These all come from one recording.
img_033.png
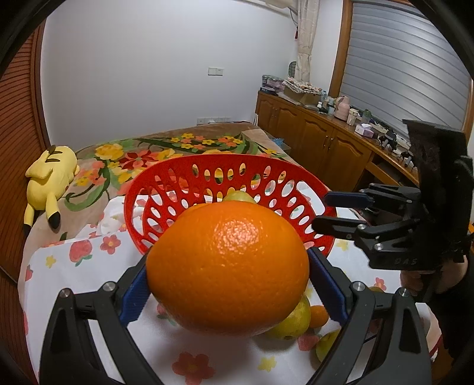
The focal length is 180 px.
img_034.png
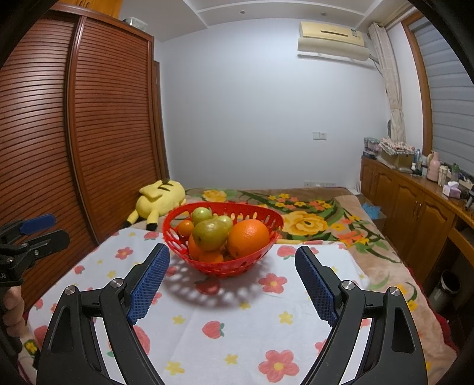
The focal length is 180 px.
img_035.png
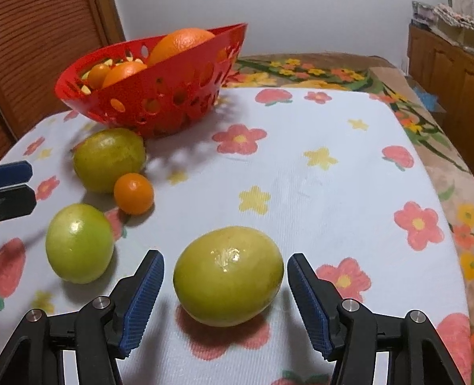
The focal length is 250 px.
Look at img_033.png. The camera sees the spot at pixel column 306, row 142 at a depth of 61 inches.
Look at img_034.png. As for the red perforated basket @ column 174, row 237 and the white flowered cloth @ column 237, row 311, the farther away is the red perforated basket.
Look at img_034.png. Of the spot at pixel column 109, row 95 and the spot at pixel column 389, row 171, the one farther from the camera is the spot at pixel column 389, row 171.
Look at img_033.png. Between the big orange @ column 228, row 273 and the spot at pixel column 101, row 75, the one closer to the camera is the big orange @ column 228, row 273.
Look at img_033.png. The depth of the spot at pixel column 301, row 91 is 55 inches.
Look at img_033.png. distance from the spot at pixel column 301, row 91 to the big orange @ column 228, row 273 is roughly 70 inches
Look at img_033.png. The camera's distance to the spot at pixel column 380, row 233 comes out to 4 inches.
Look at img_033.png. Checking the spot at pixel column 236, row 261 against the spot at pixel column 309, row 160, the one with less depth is the spot at pixel column 236, row 261.
